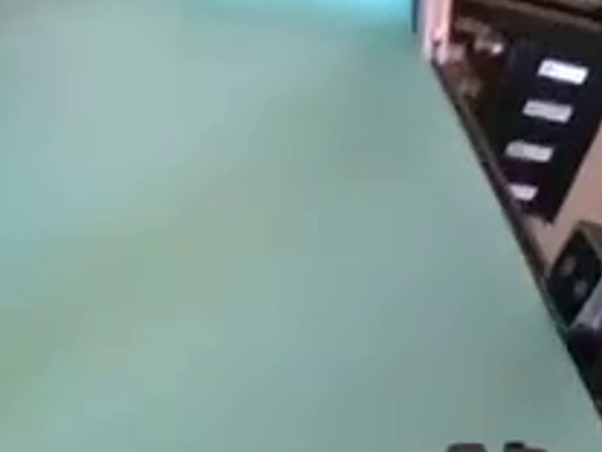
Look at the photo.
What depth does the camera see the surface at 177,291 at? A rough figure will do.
about 42cm
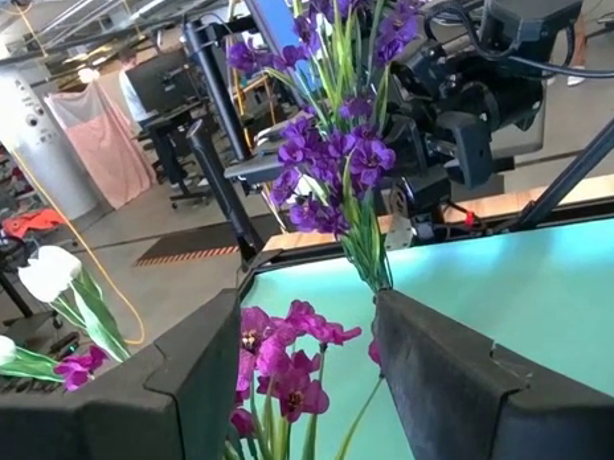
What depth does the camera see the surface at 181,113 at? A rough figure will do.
about 412cm
